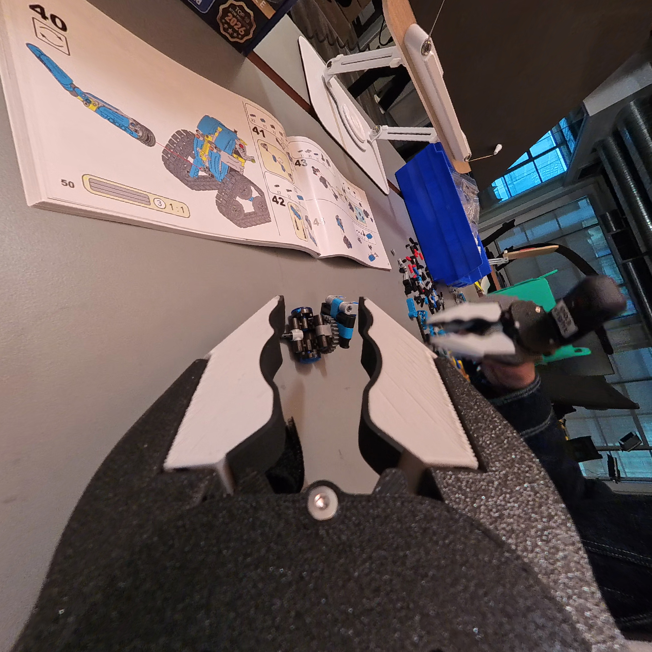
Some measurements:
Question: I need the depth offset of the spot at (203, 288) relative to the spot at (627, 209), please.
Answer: -434.7 cm

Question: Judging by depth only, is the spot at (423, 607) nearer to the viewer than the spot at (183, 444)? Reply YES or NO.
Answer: YES

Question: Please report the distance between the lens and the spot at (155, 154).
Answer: 15.2 cm

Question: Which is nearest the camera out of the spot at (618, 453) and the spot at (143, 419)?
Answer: The spot at (143, 419)

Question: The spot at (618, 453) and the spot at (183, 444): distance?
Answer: 711.8 cm

